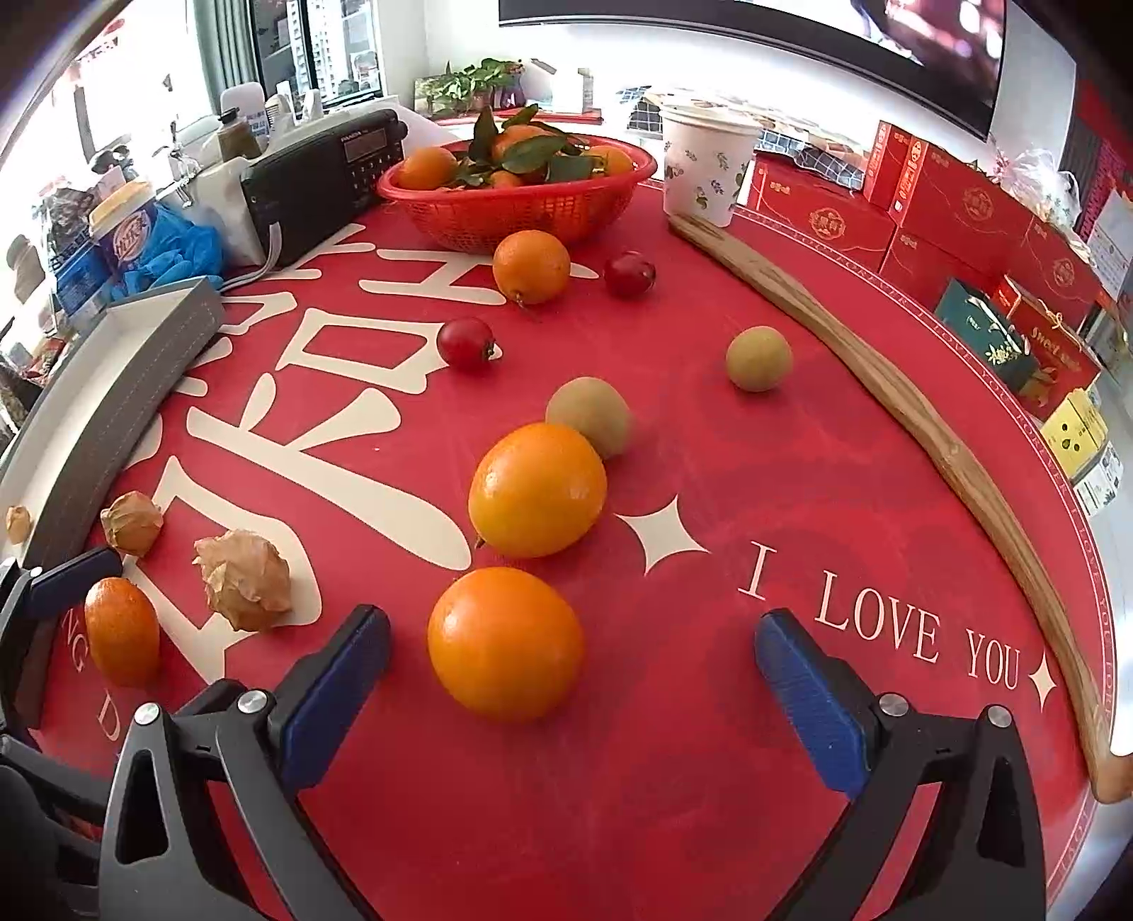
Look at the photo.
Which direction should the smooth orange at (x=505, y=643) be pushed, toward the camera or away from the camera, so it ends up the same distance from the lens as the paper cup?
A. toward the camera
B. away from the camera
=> B.
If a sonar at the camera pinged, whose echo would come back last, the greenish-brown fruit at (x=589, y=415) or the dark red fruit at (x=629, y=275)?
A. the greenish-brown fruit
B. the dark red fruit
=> B.
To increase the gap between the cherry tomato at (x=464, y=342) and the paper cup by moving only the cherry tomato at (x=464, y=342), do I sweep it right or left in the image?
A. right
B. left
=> B.
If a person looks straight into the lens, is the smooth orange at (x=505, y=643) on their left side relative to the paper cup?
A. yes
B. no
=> B.
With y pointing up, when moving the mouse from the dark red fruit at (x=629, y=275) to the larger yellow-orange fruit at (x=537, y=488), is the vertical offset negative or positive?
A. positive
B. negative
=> B.
